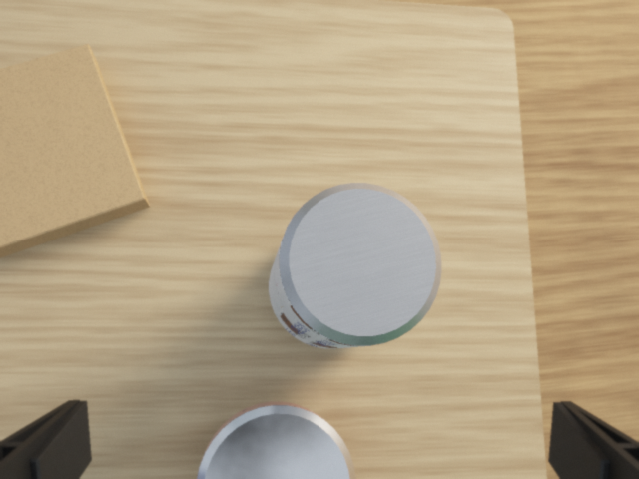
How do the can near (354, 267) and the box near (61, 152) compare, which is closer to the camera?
can

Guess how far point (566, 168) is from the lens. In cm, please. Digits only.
41

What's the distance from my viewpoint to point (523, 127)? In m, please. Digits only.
0.41

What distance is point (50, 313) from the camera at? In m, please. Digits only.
0.35

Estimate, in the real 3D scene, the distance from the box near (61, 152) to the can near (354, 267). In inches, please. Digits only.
8

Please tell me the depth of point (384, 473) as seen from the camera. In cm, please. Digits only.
36

